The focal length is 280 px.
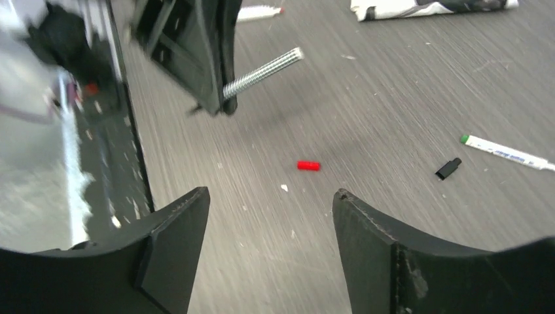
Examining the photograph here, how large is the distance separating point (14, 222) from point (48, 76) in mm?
284

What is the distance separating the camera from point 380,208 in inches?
14.33

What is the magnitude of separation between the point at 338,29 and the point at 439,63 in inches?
6.76

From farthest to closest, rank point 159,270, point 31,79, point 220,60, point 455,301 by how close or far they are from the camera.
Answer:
point 31,79 → point 220,60 → point 159,270 → point 455,301

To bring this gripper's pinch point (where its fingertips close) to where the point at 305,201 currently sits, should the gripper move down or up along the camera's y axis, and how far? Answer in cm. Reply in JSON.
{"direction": "down", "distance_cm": 3.8}

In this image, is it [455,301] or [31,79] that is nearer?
[455,301]

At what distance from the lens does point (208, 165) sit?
42.7cm

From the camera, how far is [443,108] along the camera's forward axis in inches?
15.83

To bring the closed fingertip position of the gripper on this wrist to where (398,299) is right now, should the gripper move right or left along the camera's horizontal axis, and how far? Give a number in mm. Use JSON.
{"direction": "right", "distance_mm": 35}

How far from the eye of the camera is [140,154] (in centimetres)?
45.3

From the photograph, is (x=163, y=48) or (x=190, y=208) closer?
(x=190, y=208)

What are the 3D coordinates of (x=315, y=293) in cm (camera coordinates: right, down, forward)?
(4.9, 16.0, 34.0)

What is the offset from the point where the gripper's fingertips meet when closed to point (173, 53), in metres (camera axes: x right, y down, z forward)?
(-0.082, -0.108, 0.089)

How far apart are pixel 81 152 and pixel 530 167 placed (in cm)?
65.7

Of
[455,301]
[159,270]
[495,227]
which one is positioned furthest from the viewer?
[495,227]

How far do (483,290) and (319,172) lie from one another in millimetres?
349

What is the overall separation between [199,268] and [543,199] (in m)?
0.435

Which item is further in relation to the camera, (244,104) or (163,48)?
(244,104)

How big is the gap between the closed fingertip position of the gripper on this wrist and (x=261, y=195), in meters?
0.249

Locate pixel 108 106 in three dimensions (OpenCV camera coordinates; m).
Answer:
(-0.293, -0.095, 0.496)

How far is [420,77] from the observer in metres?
0.427

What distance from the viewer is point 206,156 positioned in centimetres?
43.3

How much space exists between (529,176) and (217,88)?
39.2cm

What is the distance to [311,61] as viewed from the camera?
0.469m

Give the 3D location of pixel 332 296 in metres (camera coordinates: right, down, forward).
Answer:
(0.070, 0.162, 0.335)

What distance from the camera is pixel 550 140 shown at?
0.363 meters

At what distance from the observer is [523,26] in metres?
0.432
